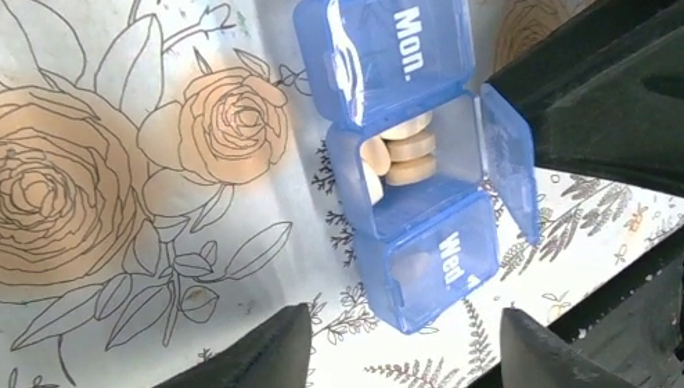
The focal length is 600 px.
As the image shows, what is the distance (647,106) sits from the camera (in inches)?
5.22

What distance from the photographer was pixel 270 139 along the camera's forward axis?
0.14 metres

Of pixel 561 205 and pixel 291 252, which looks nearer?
pixel 291 252

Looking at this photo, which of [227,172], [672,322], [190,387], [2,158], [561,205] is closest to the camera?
[190,387]

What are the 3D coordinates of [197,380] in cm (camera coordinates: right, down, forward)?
(-2.3, 3.0, 9.7)

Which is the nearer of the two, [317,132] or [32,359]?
[32,359]

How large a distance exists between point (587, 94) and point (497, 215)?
0.07m

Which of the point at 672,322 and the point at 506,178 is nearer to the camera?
the point at 506,178

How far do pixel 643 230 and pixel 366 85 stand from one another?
0.19 m

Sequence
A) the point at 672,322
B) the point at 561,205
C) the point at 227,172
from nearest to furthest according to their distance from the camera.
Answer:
1. the point at 227,172
2. the point at 561,205
3. the point at 672,322

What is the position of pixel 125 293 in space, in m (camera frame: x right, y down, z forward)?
(-0.046, 0.021, 0.132)

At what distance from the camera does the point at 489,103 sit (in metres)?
0.15

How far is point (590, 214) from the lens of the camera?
23.3 cm

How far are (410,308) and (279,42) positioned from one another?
0.238 feet

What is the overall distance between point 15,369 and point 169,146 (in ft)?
0.18

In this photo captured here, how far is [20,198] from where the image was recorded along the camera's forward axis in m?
0.12

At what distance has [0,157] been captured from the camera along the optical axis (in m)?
0.12

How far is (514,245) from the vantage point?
8.19 inches

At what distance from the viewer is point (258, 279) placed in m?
0.15

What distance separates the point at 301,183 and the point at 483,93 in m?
0.05

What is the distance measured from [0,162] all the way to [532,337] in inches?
4.14

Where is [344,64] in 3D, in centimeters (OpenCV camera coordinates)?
(0.1, -2.6, 12.6)

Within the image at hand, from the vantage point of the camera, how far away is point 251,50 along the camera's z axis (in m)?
0.14
